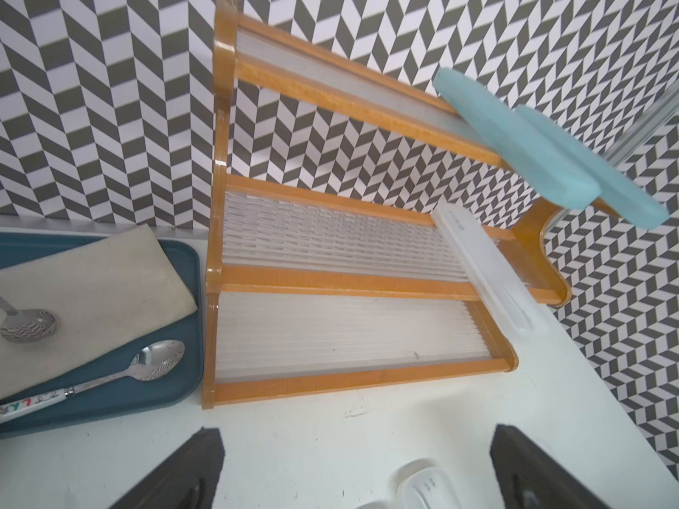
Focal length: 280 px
| the beige cloth at (x=65, y=286) depth (from camera) (millimetres) | 318 |
| the surface at (x=200, y=441) range from camera (millimetres) | 83 |
| the surface at (x=110, y=358) observed depth (millimetres) | 298 |
| estimated 3D distance, the surface at (x=51, y=481) to the beige cloth at (x=65, y=286) (millimetres) | 178 |
| farther item, the surface at (x=61, y=227) vs the surface at (x=51, y=481) | surface at (x=61, y=227) |
| far object the surface at (x=650, y=142) vs the surface at (x=385, y=221) | surface at (x=650, y=142) |
| the surface at (x=485, y=223) depth value (millimetres) | 716 |
